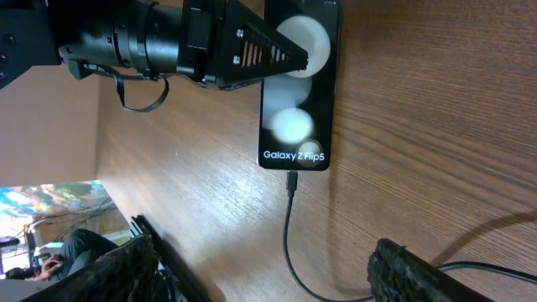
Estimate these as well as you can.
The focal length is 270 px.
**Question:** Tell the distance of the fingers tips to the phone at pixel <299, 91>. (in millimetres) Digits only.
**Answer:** 193

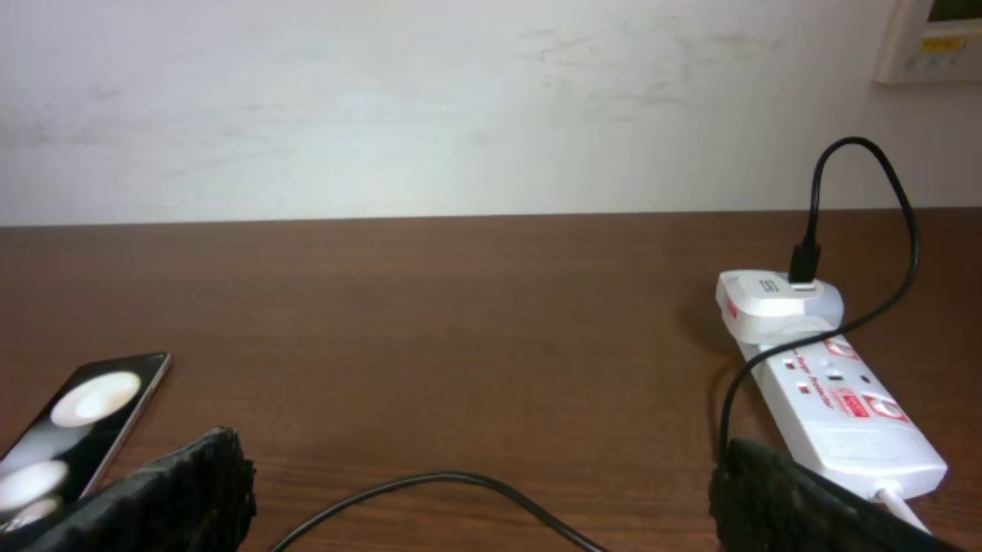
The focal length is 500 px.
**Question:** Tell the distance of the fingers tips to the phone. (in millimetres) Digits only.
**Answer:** 363

